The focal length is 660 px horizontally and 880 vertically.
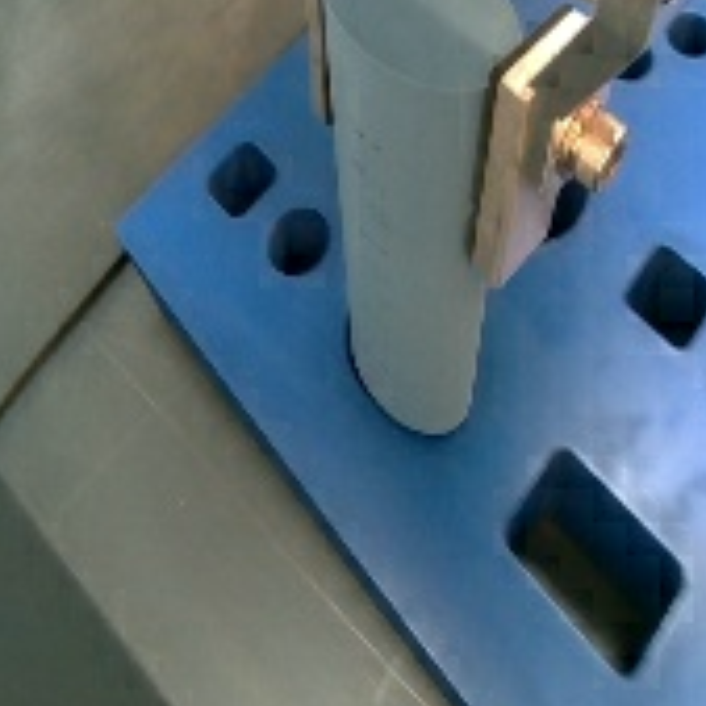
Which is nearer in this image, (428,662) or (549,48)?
(549,48)

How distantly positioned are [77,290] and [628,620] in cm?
24.1

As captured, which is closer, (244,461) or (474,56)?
(474,56)

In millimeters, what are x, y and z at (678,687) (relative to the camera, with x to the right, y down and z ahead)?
(82, 63, 165)

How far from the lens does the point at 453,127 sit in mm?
117

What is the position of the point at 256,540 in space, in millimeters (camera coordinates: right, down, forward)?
(-35, 52, 248)

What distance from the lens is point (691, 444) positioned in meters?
0.186

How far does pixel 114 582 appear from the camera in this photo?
25.0 cm

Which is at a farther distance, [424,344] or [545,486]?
[545,486]

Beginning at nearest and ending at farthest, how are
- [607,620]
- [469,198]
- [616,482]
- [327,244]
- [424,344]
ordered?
[469,198] → [424,344] → [616,482] → [607,620] → [327,244]

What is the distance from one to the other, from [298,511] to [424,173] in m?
0.145

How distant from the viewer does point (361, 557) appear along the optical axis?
190 millimetres

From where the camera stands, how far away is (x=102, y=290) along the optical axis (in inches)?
11.79

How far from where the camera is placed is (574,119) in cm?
11.2

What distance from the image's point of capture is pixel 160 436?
0.883 ft

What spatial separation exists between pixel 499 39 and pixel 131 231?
16.9 centimetres

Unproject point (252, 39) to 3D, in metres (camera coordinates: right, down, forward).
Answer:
(-0.050, -0.118, 0.321)

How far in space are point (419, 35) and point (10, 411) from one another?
237 millimetres

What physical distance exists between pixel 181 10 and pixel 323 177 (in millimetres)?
118

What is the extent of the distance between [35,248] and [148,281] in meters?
0.077

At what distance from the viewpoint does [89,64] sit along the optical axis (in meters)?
0.286

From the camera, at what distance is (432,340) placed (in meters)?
0.164

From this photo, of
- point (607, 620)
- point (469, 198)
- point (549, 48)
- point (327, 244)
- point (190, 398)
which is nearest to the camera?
point (549, 48)
